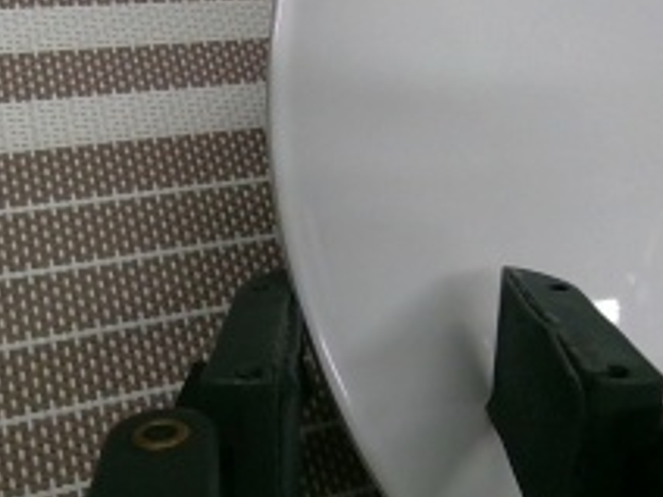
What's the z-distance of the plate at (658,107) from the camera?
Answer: 5.7 in.
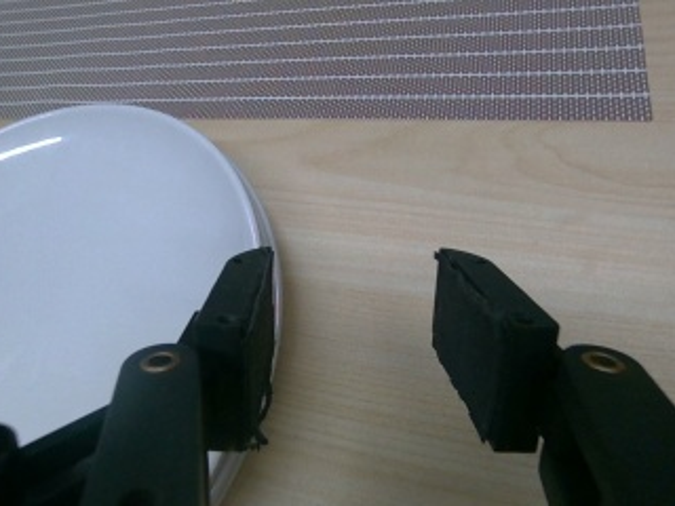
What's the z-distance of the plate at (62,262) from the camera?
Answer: 7.2 in.
